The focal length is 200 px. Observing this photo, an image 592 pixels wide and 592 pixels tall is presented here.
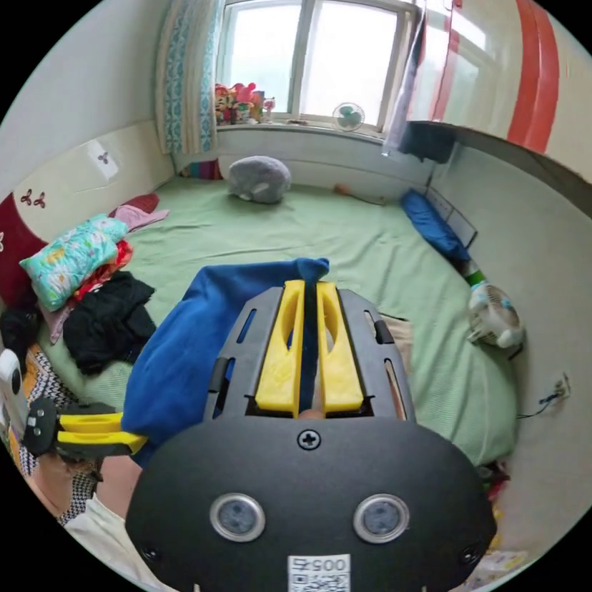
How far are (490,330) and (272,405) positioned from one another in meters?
0.750

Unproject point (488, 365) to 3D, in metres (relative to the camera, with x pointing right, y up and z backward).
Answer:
(0.642, -0.249, -0.447)

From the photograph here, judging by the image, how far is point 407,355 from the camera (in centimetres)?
37.1

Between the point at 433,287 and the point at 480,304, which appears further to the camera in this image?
the point at 433,287

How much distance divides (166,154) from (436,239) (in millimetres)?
2116

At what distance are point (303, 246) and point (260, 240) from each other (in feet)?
0.653

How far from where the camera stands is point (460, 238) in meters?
0.894

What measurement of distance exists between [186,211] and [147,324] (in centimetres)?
82.1

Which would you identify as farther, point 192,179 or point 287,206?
point 192,179

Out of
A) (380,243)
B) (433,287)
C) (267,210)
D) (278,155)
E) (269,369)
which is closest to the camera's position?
(269,369)

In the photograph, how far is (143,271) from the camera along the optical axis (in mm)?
711

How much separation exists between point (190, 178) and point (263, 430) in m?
1.971

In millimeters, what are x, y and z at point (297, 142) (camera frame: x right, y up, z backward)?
(-18, 1110, -1193)

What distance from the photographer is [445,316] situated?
0.594 meters

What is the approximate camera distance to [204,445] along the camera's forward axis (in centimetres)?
4.5

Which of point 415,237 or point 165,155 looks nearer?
point 415,237

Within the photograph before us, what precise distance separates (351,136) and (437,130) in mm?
604

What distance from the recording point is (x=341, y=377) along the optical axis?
0.067m

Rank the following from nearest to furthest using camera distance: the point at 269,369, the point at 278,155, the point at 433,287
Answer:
1. the point at 269,369
2. the point at 433,287
3. the point at 278,155

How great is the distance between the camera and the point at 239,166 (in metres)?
1.017

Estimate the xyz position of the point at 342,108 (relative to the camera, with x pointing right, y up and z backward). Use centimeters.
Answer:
(30.6, 137.5, -103.6)

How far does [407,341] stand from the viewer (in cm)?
39.1

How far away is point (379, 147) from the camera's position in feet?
3.666
